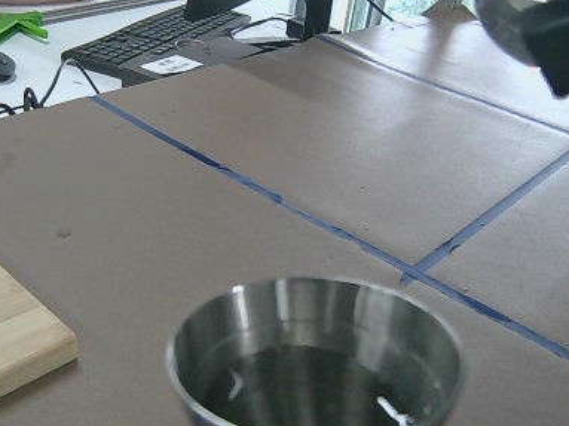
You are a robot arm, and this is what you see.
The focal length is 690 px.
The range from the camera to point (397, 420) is 5 in.
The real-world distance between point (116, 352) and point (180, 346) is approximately 12 in.
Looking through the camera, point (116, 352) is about 16 in away.
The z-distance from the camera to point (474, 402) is 16 in.
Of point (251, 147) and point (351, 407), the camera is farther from point (251, 147).
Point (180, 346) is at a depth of 5 in.
